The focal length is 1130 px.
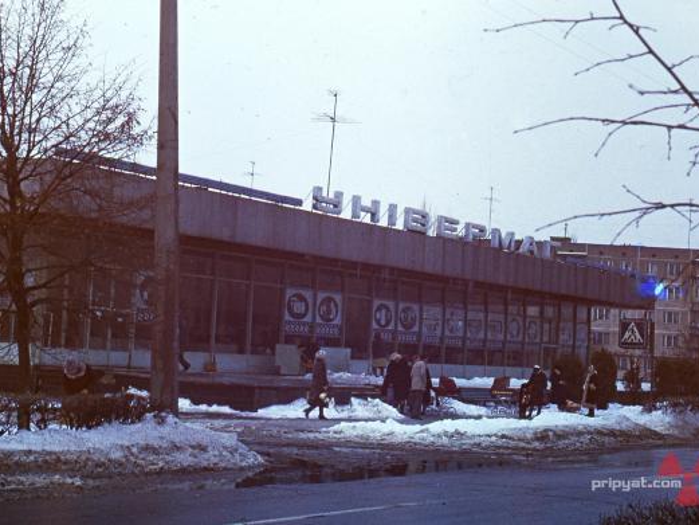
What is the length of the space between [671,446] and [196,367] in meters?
19.6

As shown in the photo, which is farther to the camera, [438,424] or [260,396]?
[260,396]

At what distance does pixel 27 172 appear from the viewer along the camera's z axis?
60.1ft

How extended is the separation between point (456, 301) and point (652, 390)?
1738 centimetres

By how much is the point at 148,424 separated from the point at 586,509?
22.6ft

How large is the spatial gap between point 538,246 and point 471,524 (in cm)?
4820

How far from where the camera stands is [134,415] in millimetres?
16930

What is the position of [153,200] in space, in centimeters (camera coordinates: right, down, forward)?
(-336, -106, 1944)

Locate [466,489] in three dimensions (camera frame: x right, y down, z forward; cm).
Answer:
(157, 306, 1533)

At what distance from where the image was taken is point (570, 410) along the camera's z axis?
111 ft

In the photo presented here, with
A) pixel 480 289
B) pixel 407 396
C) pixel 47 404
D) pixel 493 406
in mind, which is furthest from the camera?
pixel 480 289

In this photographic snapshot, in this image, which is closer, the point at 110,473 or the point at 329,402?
the point at 110,473

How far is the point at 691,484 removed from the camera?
1596 cm

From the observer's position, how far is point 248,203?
40.3 meters

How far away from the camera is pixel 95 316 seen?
61.3 feet

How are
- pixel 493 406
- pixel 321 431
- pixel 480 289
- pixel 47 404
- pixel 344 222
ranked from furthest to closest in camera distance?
1. pixel 480 289
2. pixel 344 222
3. pixel 493 406
4. pixel 321 431
5. pixel 47 404

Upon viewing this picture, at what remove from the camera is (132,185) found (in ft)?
79.2

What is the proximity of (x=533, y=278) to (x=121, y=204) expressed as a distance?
4038 centimetres

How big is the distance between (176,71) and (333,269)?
29041 millimetres

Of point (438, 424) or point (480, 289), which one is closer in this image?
point (438, 424)

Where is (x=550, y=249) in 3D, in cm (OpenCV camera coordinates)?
(1042, -69, 5888)

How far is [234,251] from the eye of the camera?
42.6 m

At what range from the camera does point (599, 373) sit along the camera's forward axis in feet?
113
